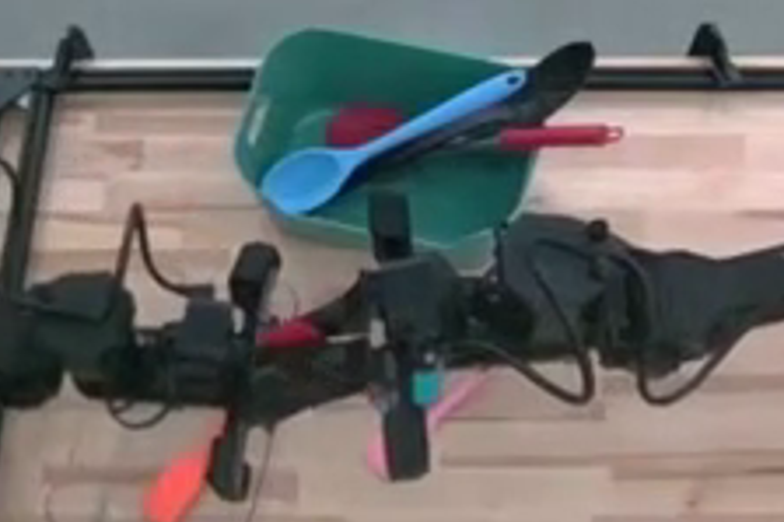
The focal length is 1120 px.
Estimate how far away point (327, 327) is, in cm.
73.9
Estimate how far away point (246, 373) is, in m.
0.806
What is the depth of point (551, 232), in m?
0.658
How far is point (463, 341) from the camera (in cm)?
66.2
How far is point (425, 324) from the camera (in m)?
0.658
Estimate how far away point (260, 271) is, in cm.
81.3
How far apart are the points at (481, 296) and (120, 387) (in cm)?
27.6
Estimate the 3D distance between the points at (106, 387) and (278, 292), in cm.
14.7
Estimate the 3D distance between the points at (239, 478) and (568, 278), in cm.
30.4
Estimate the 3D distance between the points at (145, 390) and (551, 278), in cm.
32.4
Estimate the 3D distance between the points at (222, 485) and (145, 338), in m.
0.128
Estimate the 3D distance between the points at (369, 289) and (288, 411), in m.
0.137
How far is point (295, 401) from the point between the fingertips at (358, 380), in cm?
4.9
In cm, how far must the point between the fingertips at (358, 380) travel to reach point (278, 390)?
5.8
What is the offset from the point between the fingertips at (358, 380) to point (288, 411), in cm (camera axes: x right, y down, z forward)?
-5.1, 2.4, 1.3
